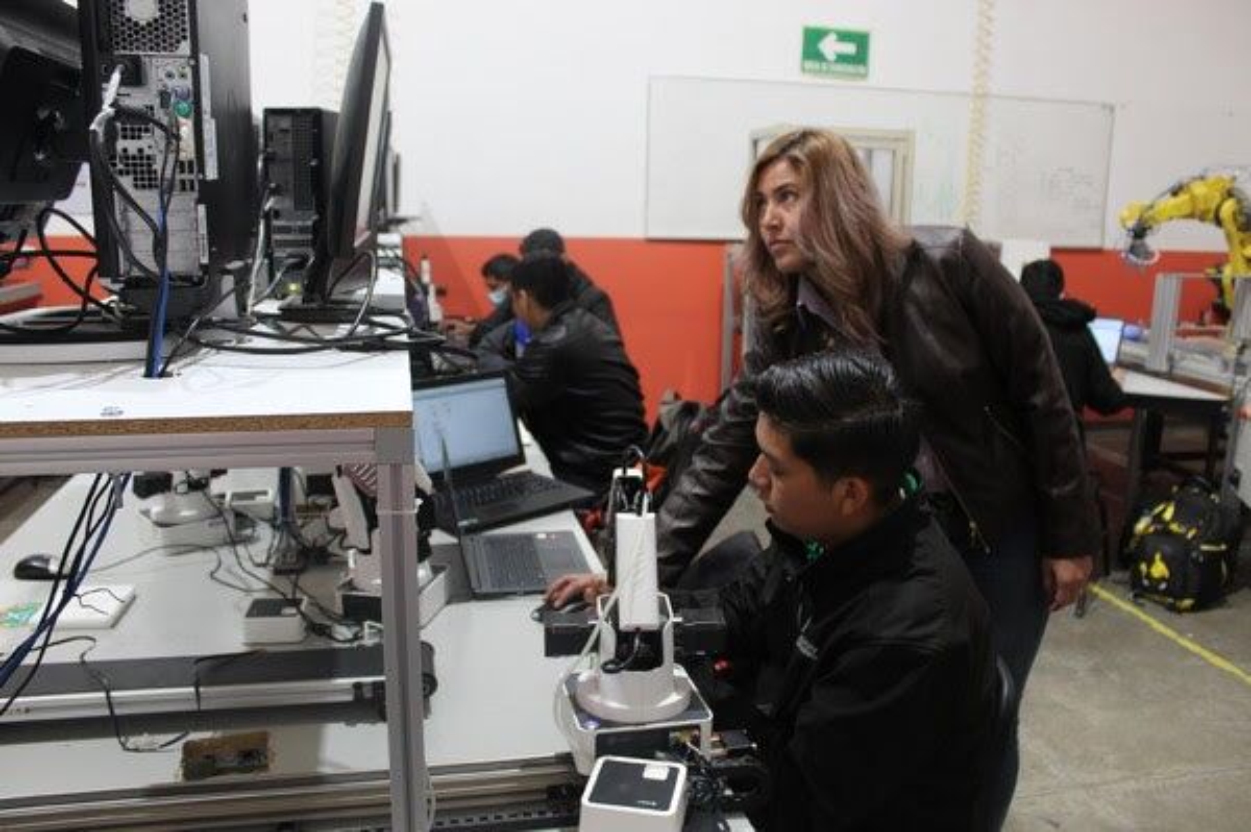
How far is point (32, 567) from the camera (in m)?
1.85
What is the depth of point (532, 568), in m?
1.97
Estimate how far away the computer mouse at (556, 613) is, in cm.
155.4
